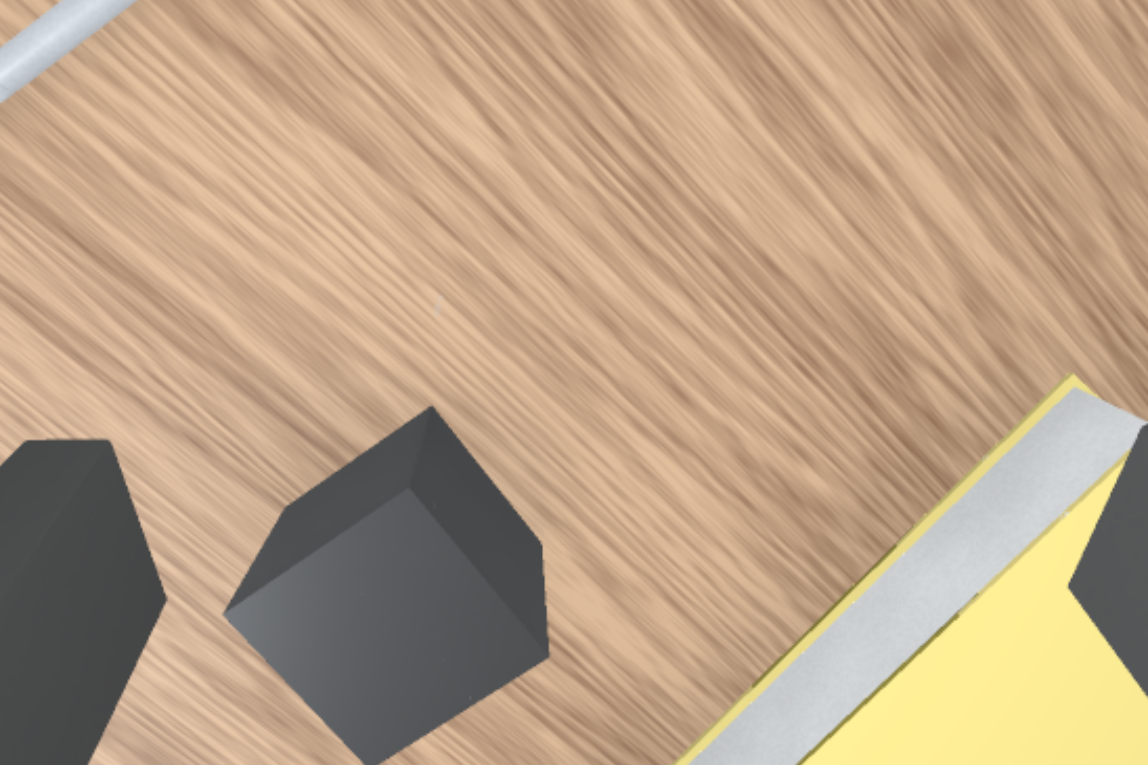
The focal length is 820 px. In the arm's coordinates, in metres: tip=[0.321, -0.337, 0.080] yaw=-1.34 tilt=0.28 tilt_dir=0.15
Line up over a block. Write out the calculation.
Block: pixel (396, 592)
Where the gripper would land: (578, 360)
Offset right in the image ≈ -0.029 m
Offset up in the image ≈ -0.024 m
Image right, in the arm's axes = (cos(yaw), sin(yaw)) = (cos(-1.34), sin(-1.34)) = (0.229, -0.973)
Image up, in the arm's axes = (-sin(yaw), cos(yaw)) = (0.973, 0.229)
Move = offset right × image right + offset up × image up = -0.029 × (0.229, -0.973) + (-0.024) × (0.973, 0.229) = (-0.030, 0.023) m
New position = tip + move = (0.321, -0.337) + (-0.030, 0.023) = (0.291, -0.314) m
Length of the move = √((-0.030)² + 0.023²) = 0.038 m
Lined up before moving (within 0.02 m)? 0.038 ≥ 0.02, so no
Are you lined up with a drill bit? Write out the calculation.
Drill bit: pixel (9, 70)
Where the gripper would land: (578, 360)
Offset right in the image ≈ -0.087 m
Offset up in the image ≈ 0.050 m
Image right, in the arm's axes = (cos(yaw), sin(yaw)) = (cos(-1.34), sin(-1.34)) = (0.229, -0.973)
Image up, in the arm's axes = (-sin(yaw), cos(yaw)) = (0.973, 0.229)
Move = offset right × image right + offset up × image up = -0.087 × (0.229, -0.973) + 0.050 × (0.973, 0.229) = (0.029, 0.096) m
New position = tip + move = (0.321, -0.337) + (0.029, 0.096) = (0.350, -0.241) m
Length of the move = √(0.029² + 0.096²) = 0.100 m
Lined up (within 0.02 m)? 0.100 ≥ 0.02, so no
